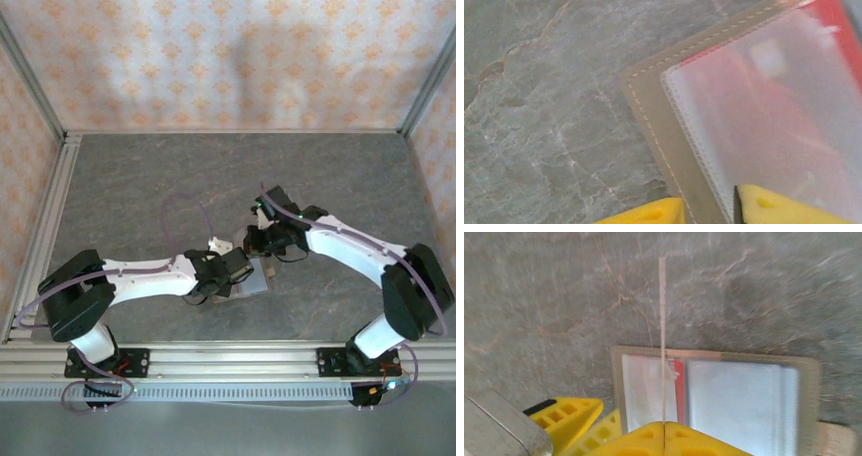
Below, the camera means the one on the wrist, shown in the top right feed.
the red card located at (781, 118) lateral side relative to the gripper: right
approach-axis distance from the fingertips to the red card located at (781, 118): 2.6 centimeters
